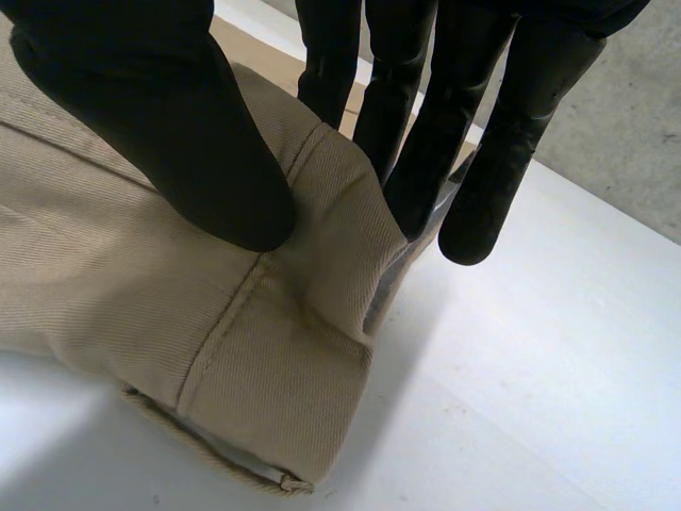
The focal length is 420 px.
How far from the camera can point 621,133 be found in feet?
1.84

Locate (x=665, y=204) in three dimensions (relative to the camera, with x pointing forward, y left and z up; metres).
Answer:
(0.569, -0.451, 0.065)

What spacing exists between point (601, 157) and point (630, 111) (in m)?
0.07

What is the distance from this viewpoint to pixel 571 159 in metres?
0.60

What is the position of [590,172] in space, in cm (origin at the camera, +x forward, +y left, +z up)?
(59.6, -36.3, 11.3)

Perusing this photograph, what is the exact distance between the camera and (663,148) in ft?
1.79

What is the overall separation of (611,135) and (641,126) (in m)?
0.03

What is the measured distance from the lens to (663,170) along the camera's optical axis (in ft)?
1.82

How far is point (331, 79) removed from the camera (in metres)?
0.15

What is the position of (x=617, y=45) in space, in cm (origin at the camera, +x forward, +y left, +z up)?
(52.9, -35.8, 26.4)

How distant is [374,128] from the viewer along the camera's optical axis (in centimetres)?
14.6

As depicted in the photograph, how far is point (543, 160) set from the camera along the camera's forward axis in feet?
2.02

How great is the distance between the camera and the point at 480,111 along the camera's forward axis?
0.63 meters

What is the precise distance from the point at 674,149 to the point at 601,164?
8.1 centimetres

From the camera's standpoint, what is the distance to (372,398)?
0.16m
